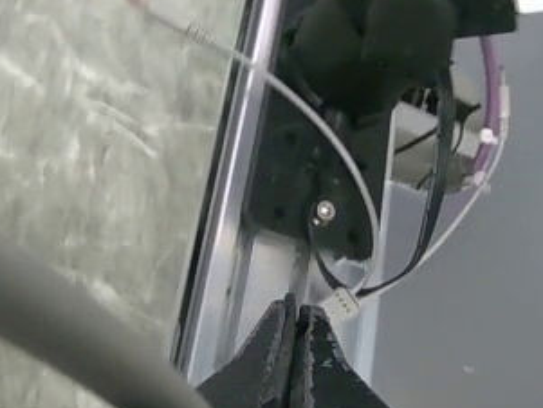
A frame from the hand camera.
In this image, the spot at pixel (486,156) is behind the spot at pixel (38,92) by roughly 9 centimetres.
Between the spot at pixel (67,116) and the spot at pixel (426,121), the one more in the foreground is the spot at pixel (67,116).
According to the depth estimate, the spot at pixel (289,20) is 37 centimetres from the camera.
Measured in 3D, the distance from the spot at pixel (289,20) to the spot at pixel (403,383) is 19 centimetres.
